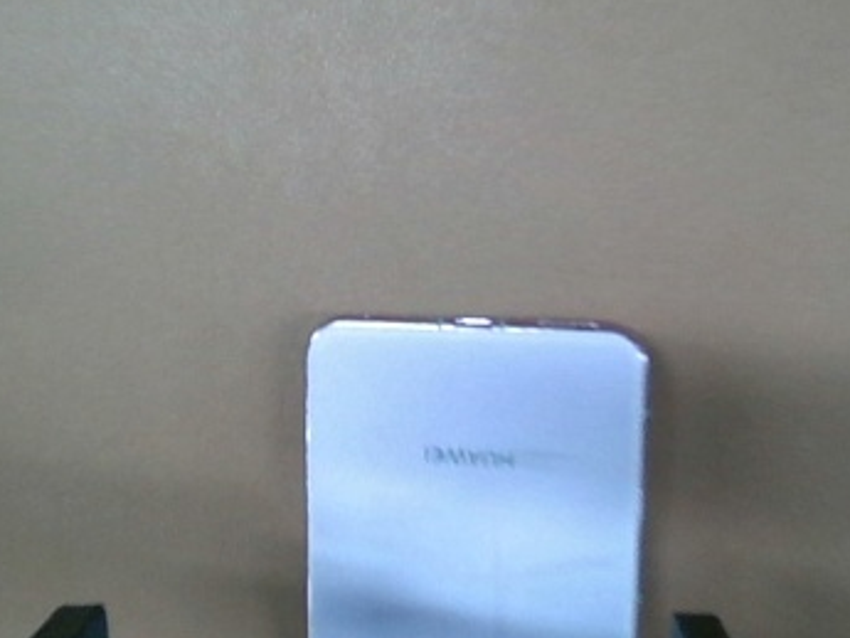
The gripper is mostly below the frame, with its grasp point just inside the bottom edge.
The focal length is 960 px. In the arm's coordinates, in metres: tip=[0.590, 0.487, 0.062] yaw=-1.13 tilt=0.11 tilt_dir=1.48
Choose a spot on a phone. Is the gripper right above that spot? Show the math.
Phone: pixel (474, 444)
Going straight down, the gripper lands at: (431, 550)
Error right in the image ~ 0.010 m
Error up in the image ~ 0.023 m
Image right, in the arm's axes = (cos(yaw), sin(yaw)) = (cos(-1.13), sin(-1.13)) = (0.427, -0.904)
Image up, in the arm's axes = (-sin(yaw), cos(yaw)) = (0.904, 0.427)
Move = error right * image right + error up * image up = 0.010 * (0.427, -0.904) + 0.023 * (0.904, 0.427) = (0.025, 0.001) m
Target = tip + move = (0.590, 0.487) + (0.025, 0.001) = (0.615, 0.488) m
Distance to move = sqrt(0.025**2 + 0.001**2) = 0.025 m
Lined up (within 0.02 m)? 0.025 >= 0.02, so no
